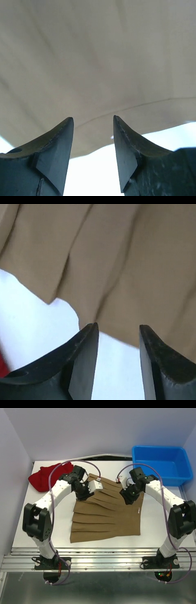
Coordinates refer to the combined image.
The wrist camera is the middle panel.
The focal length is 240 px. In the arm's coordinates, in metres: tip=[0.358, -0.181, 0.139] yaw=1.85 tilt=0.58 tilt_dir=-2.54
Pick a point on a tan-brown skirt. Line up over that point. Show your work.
Tan-brown skirt: pixel (173, 244)
Spot straight below the gripper: (144, 280)
Error right in the image: about 0.030 m
Error up in the image: about 0.039 m
Image right, in the arm's axes = (cos(yaw), sin(yaw)) = (cos(1.85), sin(1.85)) = (-0.276, 0.961)
Image up, in the arm's axes = (-sin(yaw), cos(yaw)) = (-0.961, -0.276)
Move = error right * image right + error up * image up = 0.030 * (-0.276, 0.961) + 0.039 * (-0.961, -0.276) = (-0.046, 0.018) m
New position = tip + move = (0.358, -0.181) + (-0.046, 0.018) = (0.312, -0.163) m
Length of the move = sqrt((-0.046)^2 + 0.018^2) = 0.049 m
Already lined up (within 0.02 m)? 0.049 >= 0.02, so no
